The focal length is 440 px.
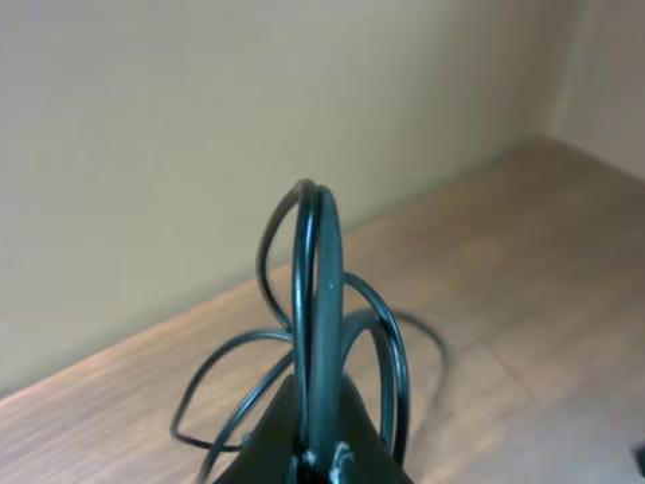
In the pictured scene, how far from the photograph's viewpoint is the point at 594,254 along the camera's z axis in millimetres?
668

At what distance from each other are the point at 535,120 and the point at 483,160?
0.140 meters

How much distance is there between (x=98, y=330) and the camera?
61.5cm

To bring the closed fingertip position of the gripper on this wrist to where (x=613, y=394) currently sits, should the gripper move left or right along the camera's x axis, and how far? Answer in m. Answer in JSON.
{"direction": "right", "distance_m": 0.343}

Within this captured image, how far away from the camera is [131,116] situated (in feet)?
1.576

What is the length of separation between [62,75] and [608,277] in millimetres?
738

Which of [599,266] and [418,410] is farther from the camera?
[599,266]

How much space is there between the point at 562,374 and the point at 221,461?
16.56 inches

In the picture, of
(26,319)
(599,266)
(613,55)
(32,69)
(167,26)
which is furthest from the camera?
(613,55)

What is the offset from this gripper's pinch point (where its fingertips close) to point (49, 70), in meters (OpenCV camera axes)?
(-0.264, -0.200, 0.323)

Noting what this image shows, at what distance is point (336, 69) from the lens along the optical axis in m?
0.580

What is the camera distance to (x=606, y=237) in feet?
2.268

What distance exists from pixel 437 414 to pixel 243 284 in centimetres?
34.3

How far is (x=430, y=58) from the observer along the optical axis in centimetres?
65.0

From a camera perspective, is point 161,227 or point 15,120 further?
point 161,227

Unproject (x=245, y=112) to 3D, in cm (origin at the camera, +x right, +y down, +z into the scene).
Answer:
(-9.7, -16.3, 54.7)

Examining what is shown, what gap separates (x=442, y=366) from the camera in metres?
0.554

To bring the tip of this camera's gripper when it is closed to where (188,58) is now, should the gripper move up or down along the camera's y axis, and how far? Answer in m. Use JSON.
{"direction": "up", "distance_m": 0.236}

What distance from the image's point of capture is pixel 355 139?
0.664 metres

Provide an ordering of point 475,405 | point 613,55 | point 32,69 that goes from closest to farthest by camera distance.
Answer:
point 32,69, point 475,405, point 613,55

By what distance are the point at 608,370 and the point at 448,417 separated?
0.210 metres

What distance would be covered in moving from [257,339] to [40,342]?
0.288 metres

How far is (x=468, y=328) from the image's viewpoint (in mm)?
591

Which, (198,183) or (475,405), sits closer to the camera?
(475,405)

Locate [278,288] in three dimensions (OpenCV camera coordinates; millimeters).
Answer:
(-68, 72, 674)

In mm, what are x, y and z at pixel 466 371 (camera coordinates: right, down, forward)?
(181, 163, 545)

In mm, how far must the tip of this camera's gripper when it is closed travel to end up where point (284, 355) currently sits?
504
